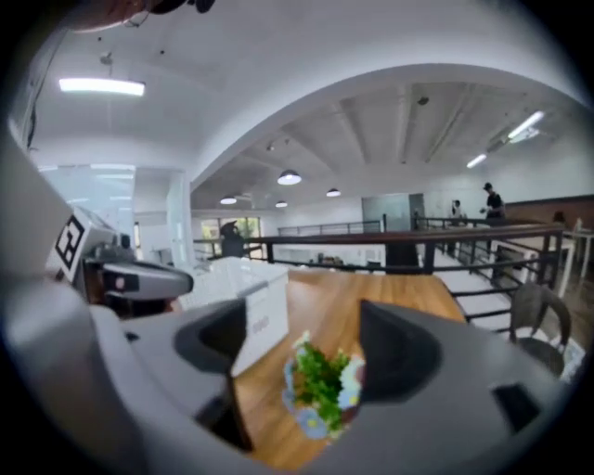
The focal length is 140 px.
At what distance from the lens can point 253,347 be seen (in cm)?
27.1

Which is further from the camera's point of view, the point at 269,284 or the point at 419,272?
the point at 419,272

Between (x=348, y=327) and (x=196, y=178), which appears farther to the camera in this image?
(x=196, y=178)

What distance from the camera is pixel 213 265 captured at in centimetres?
48.8

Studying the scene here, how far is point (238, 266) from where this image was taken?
513 mm

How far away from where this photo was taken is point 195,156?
228.4 cm

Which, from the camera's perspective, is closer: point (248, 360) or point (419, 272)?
point (248, 360)

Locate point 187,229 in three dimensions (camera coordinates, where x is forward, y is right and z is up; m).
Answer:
(2.244, -2.128, 0.094)

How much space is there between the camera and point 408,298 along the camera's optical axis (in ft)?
1.50

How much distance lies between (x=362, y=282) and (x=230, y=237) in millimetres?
1227

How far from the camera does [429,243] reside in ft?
2.06

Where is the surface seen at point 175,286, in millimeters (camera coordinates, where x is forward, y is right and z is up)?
(118, -135, -57)

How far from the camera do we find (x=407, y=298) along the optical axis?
1.507 feet

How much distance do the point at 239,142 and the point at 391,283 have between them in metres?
1.95

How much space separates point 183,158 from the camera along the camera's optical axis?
2120 millimetres

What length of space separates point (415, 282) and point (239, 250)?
130.3 cm

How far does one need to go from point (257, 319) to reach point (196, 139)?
3.68m
